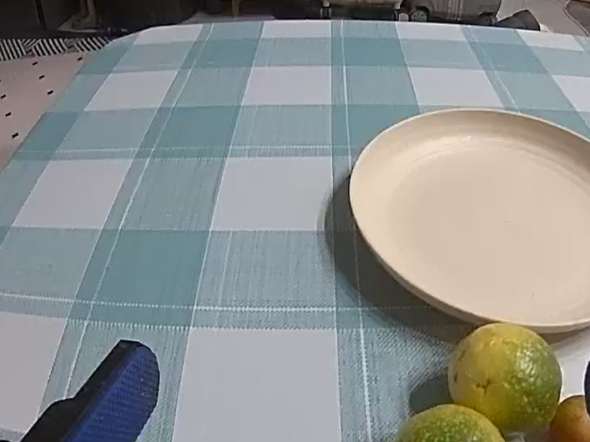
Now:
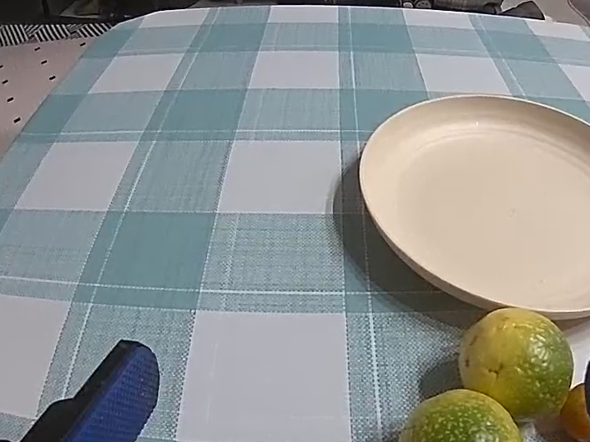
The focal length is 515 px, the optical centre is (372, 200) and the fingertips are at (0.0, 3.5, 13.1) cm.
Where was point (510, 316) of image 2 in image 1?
[497, 331]
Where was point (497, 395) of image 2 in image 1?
[485, 410]
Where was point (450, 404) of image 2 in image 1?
[437, 420]
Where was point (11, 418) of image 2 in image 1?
[10, 433]
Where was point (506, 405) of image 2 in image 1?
[494, 420]
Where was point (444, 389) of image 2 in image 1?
[433, 404]
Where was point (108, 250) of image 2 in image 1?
[104, 268]
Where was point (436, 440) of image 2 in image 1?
out of view
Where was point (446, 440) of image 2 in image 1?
out of view
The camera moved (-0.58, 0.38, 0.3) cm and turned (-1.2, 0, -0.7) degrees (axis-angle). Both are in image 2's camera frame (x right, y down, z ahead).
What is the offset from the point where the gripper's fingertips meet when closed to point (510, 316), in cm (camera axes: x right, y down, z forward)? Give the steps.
In image 1: (497, 331)
Lens distortion: small
With the camera's turn undone = (497, 331) rotated by (1.2, 0, 0.7) degrees = (495, 321)
Parallax in x = 495 - 510 = -15 px
Pixels from centre = 495 - 372 = 123 px
Depth = (focal length · move right - pixels from centre · move ahead) / parallax = (515 · (-0.58) - 123 · 0.3) / (-15) = (-298.7 - 36.9) / (-15) = -335.6 / (-15) = 22.4 cm
Right of the camera ≈ 6.3 cm
Down from the camera ≈ 5.3 cm
Offset = (right, down, depth) - fingertips = (6.3, 5.3, 22.4) - (0.0, 3.5, 13.1) = (6.3, 1.8, 9.3) cm
Would closing now pinch that exact spot? no
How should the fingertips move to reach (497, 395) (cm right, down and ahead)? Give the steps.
In image 1: (485, 410)
Lens distortion: too large to triangulate
Depth ≈ 21.6 cm
Right of the camera ≈ 5.7 cm
Down from the camera ≈ 8.9 cm
Offset = (right, down, depth) - fingertips = (5.7, 8.9, 21.6) - (0.0, 3.5, 13.1) = (5.7, 5.4, 8.5) cm
Would closing now pinch that exact spot? no
